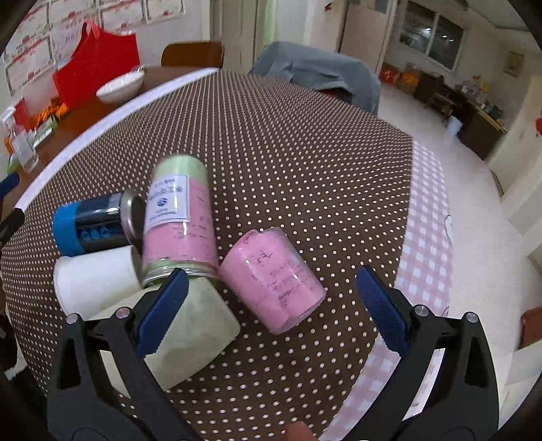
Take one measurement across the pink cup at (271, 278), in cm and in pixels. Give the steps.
Actual size ≈ 5.4 cm
Edges: (243, 303), (300, 255)
Apparent size = √((300 − 243)² + (303 − 255)²) = 75 px
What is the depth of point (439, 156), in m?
1.69
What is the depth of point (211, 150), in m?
0.29
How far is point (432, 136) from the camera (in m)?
1.96
